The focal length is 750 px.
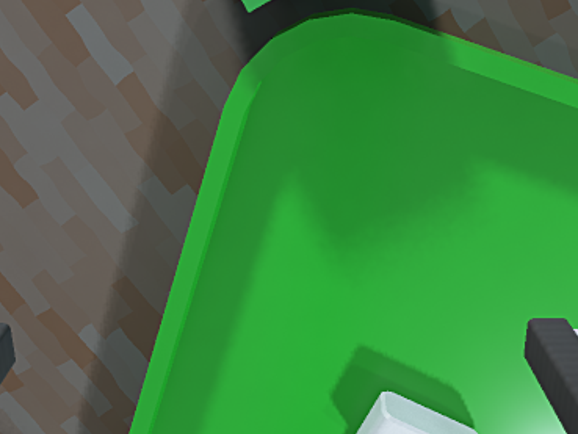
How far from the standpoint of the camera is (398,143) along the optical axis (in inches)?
10.21

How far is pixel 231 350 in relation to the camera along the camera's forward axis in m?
0.293

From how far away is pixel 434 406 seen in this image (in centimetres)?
29.4

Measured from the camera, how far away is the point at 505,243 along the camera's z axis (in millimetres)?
268

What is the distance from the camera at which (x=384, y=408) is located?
11.00 inches

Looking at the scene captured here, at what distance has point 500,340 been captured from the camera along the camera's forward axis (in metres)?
0.281

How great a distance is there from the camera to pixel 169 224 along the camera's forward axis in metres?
0.281

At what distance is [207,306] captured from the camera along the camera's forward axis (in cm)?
28.7

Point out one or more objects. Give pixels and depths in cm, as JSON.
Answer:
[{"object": "tray", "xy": [429, 303], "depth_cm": 27.9}]
